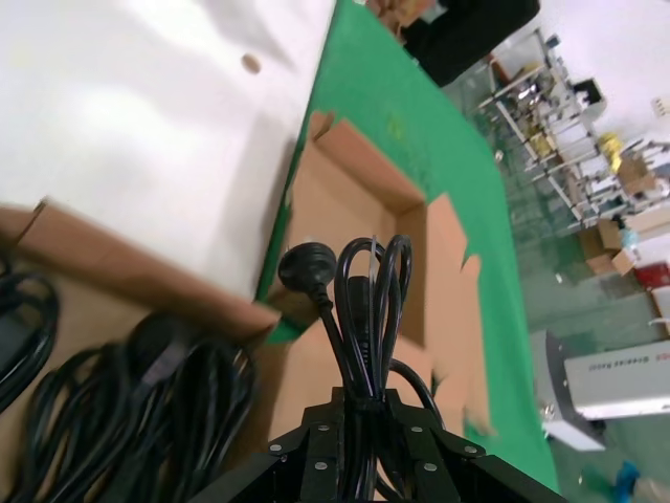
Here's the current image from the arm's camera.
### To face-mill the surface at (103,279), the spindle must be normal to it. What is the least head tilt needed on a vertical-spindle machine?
roughly 78°

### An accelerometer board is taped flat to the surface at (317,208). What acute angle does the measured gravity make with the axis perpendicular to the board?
roughly 2°

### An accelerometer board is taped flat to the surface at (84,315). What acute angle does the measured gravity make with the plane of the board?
roughly 87°

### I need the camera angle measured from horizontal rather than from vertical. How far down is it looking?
roughly 39°

